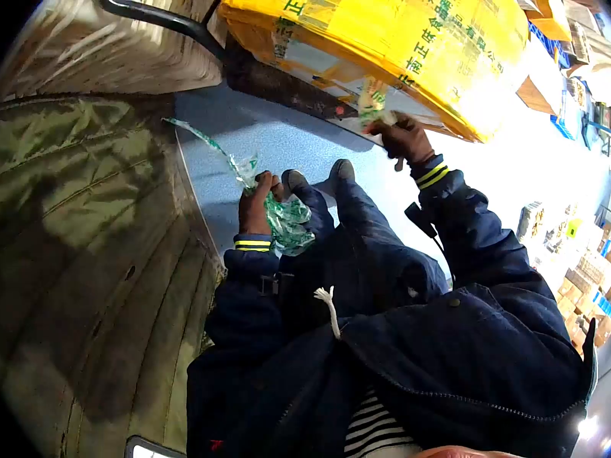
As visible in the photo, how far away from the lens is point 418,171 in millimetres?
342

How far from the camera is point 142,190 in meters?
0.75

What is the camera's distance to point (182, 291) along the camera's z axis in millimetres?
829

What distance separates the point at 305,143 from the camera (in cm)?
110.2

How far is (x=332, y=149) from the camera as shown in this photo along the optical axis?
3.730 feet

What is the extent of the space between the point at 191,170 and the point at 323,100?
727mm

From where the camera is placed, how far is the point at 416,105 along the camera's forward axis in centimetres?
36.3

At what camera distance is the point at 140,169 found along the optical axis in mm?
720

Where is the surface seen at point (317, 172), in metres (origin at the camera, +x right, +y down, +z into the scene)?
(0.061, -0.291, 1.186)

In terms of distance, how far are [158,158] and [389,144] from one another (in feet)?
3.20

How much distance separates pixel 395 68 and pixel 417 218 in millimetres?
256

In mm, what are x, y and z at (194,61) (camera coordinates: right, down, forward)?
(-324, -475, 487)

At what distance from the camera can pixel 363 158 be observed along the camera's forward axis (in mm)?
1171

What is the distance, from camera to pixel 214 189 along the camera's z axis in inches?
45.32

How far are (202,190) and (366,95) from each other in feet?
3.36

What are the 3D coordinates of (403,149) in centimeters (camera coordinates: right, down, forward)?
(15.1, -12.4, 32.7)

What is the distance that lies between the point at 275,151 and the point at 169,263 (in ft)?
2.33
